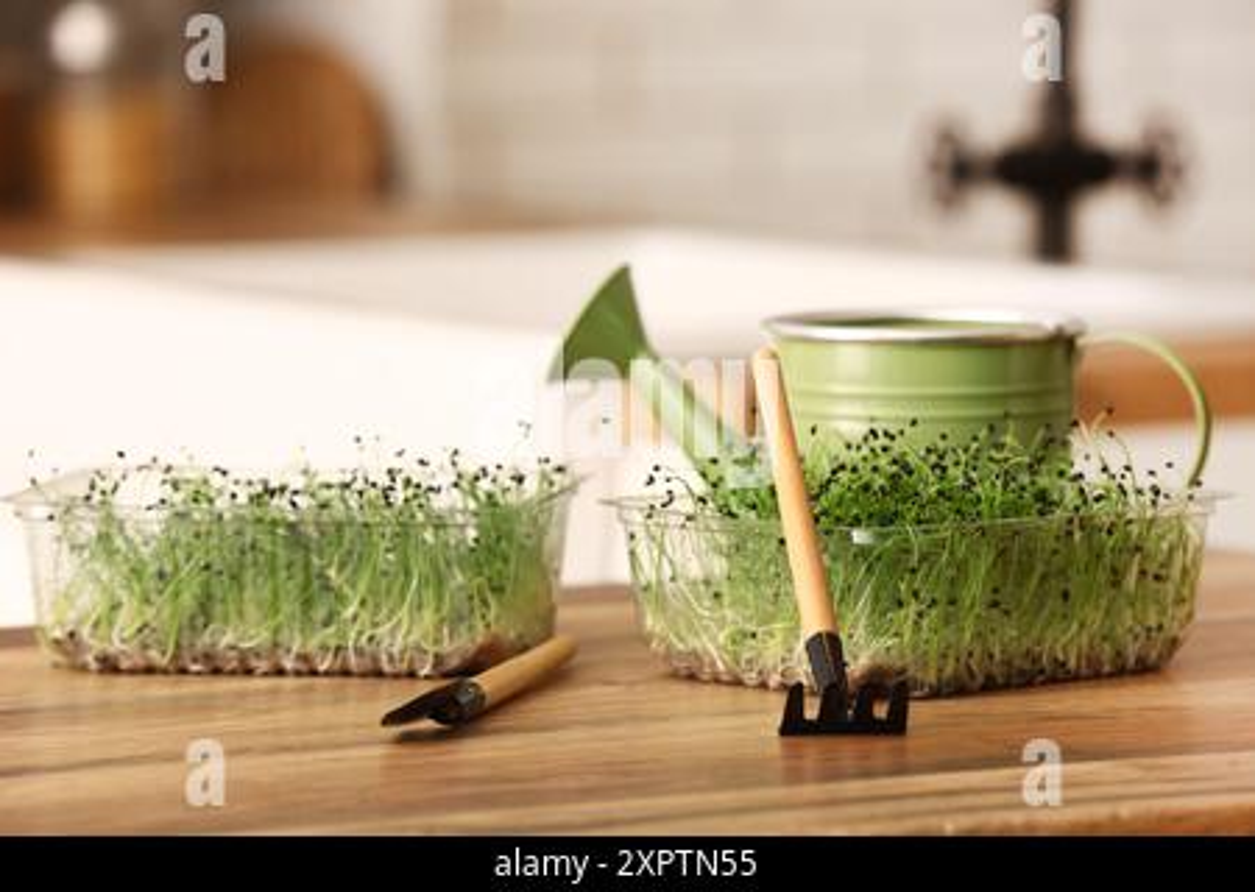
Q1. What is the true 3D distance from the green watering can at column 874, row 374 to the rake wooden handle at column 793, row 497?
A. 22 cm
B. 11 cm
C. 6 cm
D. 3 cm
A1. B. 11 cm

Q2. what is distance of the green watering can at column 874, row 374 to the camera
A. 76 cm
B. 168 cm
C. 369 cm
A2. B. 168 cm

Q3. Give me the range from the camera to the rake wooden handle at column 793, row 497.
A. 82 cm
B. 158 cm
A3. B. 158 cm

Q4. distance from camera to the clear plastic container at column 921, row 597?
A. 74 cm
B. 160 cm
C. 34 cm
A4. B. 160 cm

